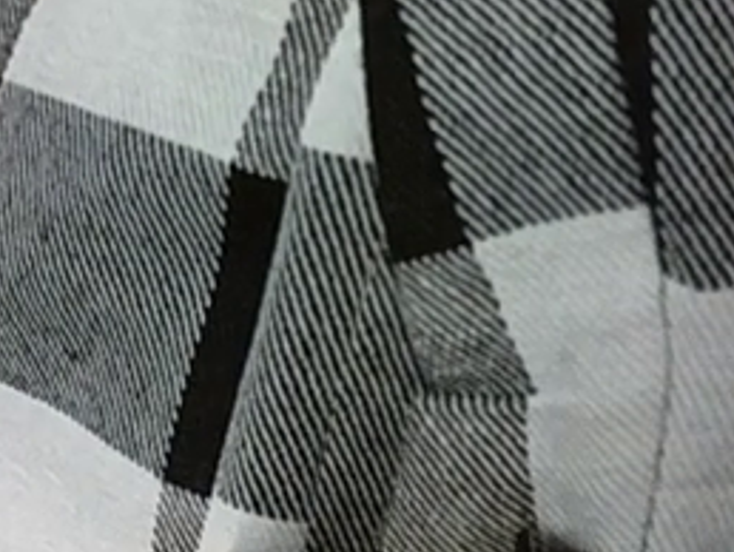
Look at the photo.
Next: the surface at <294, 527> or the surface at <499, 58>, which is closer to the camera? surface at <499, 58>
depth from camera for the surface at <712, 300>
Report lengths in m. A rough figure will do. 0.08
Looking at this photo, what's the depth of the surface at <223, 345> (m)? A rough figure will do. 0.11
